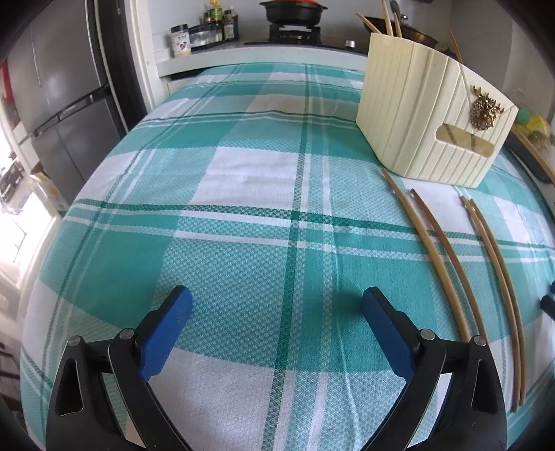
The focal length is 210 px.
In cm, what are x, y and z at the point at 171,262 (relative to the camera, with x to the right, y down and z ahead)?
(-6.6, 2.1, 12.3)

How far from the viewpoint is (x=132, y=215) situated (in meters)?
0.146

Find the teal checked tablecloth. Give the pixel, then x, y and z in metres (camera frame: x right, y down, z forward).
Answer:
(243, 215), at (-0.022, -0.010, 0.144)

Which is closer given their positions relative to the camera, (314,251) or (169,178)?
(314,251)

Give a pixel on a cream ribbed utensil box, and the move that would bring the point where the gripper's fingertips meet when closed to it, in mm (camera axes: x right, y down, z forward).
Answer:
(427,118), offset (120, -122, -10)

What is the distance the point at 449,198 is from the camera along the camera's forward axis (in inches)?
6.29

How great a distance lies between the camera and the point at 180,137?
21.4cm

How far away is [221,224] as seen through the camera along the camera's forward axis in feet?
0.460

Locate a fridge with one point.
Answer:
(66, 97)

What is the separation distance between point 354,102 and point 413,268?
28.1 cm

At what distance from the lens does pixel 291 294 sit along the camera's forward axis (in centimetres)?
11.3

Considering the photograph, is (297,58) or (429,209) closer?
(429,209)

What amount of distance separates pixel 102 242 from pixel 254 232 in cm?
12.6

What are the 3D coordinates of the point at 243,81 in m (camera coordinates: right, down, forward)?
(-0.065, -0.296, 0.349)

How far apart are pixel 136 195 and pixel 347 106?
29.8 centimetres

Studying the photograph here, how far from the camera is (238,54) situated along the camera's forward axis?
0.416m

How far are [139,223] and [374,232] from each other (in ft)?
0.564

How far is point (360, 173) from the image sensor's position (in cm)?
17.3

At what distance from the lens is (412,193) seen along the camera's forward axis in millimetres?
159

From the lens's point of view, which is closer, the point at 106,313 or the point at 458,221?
the point at 106,313
